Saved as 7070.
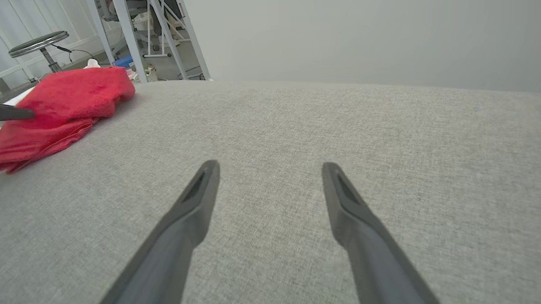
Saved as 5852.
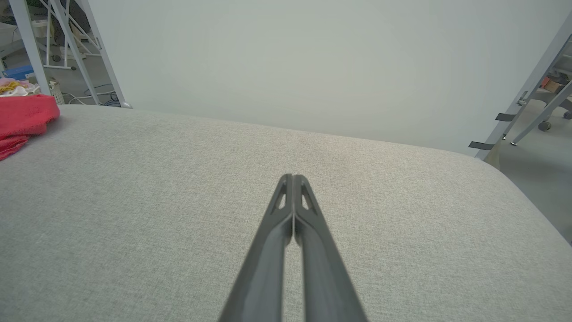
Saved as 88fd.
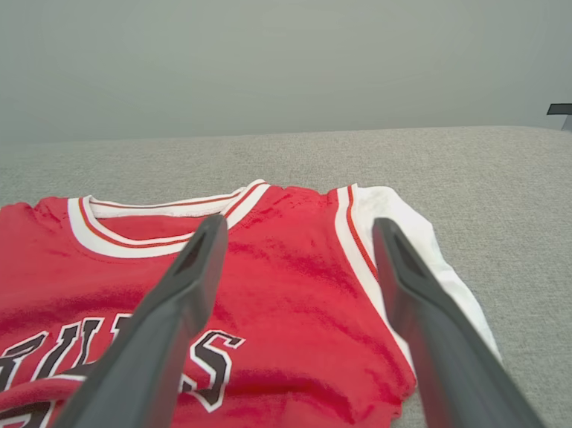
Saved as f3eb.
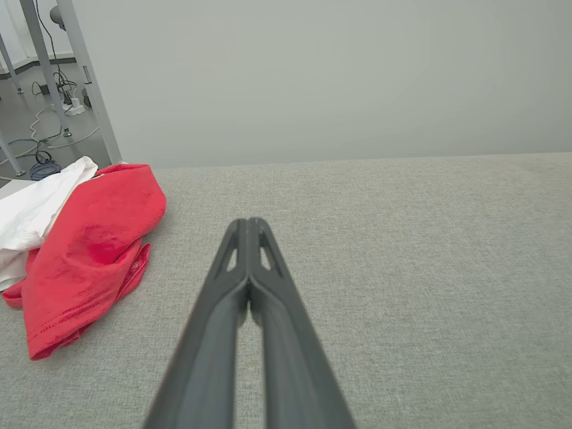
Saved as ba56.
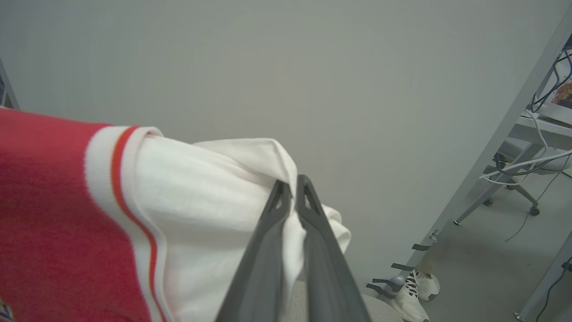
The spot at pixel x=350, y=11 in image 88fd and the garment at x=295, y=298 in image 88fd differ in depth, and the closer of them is the garment at x=295, y=298 in image 88fd.
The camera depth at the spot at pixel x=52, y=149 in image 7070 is 30 cm.
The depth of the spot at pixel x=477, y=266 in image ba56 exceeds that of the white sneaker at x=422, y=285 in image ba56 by 29 cm.
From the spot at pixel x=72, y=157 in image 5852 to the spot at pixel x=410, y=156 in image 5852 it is 57 cm.
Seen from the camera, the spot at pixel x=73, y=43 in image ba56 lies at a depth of 46 cm.
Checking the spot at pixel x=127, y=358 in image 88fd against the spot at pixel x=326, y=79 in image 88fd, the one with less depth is the spot at pixel x=127, y=358 in image 88fd.
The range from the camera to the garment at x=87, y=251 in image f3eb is 25 cm.
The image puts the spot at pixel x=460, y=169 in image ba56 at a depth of 47 cm.
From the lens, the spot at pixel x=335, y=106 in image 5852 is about 63 cm away.
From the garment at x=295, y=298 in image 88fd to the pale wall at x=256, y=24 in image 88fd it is 46 cm.
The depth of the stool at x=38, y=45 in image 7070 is 129 cm.
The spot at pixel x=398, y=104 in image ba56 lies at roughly 43 cm from the camera.
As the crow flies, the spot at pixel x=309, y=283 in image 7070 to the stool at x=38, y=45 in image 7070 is 185 cm.
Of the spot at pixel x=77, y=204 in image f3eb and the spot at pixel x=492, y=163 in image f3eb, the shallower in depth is the spot at pixel x=77, y=204 in image f3eb.
